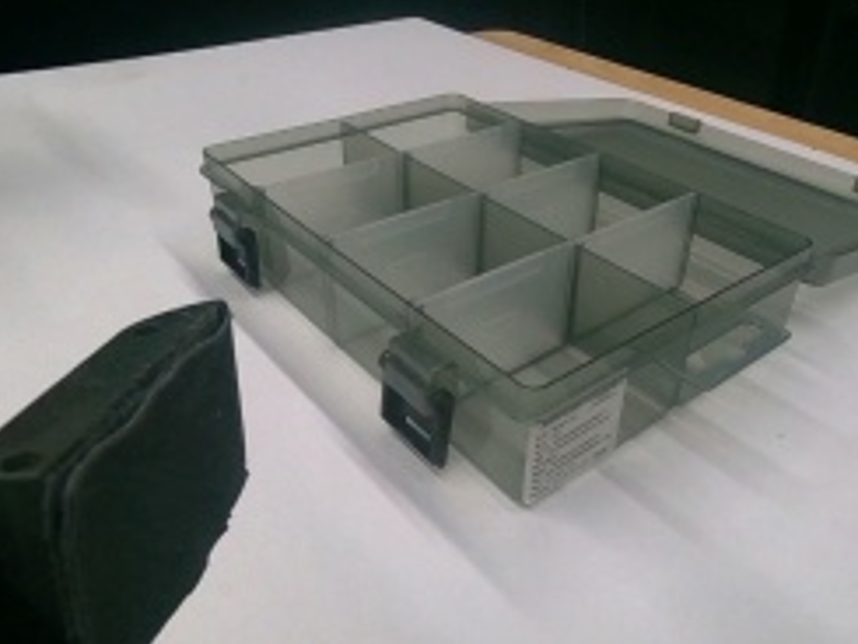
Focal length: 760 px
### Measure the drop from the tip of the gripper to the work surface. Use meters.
The tips are 0.094m up.

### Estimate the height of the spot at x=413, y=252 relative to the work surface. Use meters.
It's 0.028m up.

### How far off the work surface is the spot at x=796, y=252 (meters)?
It's 0.042m up.

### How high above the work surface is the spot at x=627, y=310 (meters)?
Its height is 0.033m.

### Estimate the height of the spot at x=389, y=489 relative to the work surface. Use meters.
It's 0.000m up.

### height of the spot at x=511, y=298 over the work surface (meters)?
It's 0.033m up.

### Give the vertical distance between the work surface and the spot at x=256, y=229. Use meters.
Its height is 0.029m.

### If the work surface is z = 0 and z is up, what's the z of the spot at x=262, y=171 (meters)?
Its height is 0.028m.

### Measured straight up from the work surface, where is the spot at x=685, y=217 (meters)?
Its height is 0.037m.

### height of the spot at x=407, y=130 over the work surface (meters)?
Its height is 0.031m.

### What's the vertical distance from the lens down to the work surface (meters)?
The camera is at 0.158m.

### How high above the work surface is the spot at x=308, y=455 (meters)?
Its height is 0.000m.

